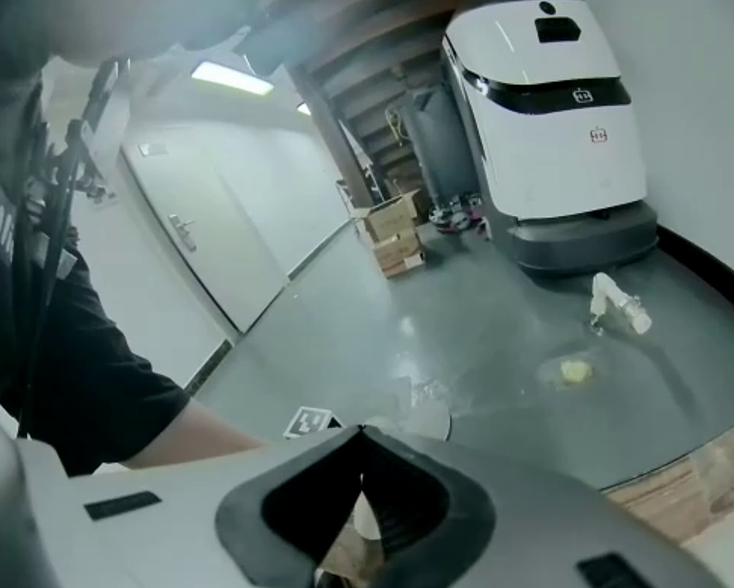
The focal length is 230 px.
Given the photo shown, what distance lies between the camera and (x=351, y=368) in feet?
2.850

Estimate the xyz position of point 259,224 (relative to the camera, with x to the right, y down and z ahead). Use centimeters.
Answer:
(-117.8, -77.1, 231.6)

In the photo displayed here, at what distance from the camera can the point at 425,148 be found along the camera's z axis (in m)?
1.425

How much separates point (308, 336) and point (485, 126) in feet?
4.269

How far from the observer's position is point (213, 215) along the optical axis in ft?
5.831

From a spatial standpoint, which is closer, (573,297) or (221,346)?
(573,297)

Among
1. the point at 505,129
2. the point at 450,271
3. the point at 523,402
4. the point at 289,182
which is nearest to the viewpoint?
the point at 523,402

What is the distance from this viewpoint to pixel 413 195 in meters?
2.154

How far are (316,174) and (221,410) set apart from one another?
4.030 metres

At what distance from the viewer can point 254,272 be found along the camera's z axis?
2.096m

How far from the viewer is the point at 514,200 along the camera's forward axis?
2.392ft

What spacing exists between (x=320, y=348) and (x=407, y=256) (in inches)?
29.29

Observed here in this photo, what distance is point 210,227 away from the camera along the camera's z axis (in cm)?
172.8

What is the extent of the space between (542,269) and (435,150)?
1133 mm

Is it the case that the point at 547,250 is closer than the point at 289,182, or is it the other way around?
the point at 547,250

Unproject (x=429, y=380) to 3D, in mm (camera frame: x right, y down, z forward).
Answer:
(193, 263, 656)

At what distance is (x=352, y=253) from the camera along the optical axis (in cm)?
242.9
